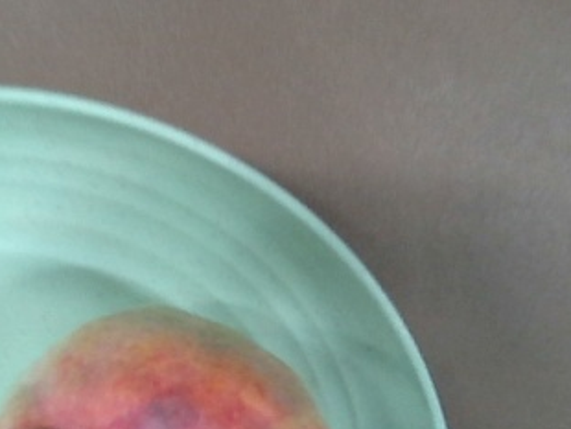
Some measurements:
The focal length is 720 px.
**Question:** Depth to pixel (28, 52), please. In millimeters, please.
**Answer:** 163

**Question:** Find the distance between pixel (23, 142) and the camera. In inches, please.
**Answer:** 5.9

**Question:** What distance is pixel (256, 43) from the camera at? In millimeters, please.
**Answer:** 174

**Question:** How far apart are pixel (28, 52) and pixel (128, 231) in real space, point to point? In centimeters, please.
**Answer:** 4.8

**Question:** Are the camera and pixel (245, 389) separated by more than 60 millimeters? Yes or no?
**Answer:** yes

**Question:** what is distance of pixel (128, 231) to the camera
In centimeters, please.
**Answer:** 16.5

